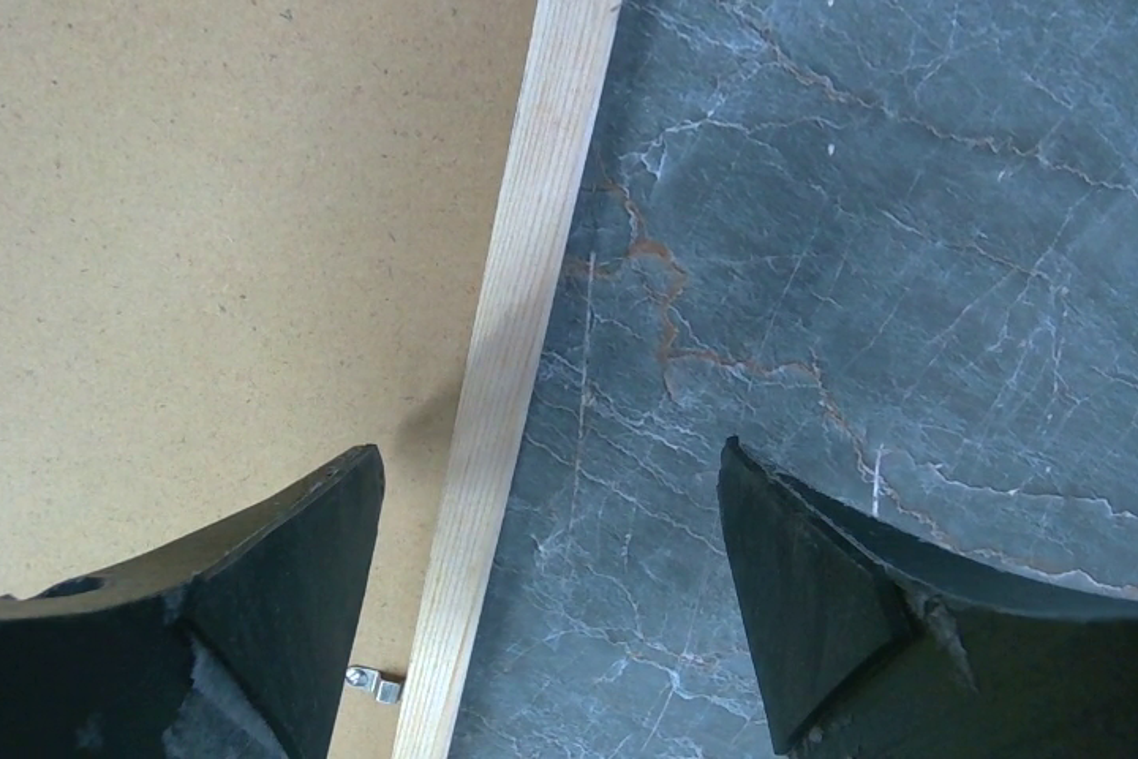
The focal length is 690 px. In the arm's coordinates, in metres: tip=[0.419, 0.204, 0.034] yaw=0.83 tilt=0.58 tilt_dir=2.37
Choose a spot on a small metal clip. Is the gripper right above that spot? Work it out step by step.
Small metal clip: pixel (365, 679)
Where the gripper would land: (548, 420)
Offset right in the image ≈ -0.051 m
Offset up in the image ≈ -0.073 m
Image right, in the arm's axes = (cos(yaw), sin(yaw)) = (cos(0.83), sin(0.83)) = (0.675, 0.738)
Image up, in the arm's axes = (-sin(yaw), cos(yaw)) = (-0.738, 0.675)
Move = offset right × image right + offset up × image up = -0.051 × (0.675, 0.738) + (-0.073) × (-0.738, 0.675) = (0.019, -0.087) m
New position = tip + move = (0.419, 0.204) + (0.019, -0.087) = (0.438, 0.117) m
Length of the move = √(0.019² + (-0.087)²) = 0.089 m
Lined up (within 0.02 m)? 0.089 ≥ 0.02, so no
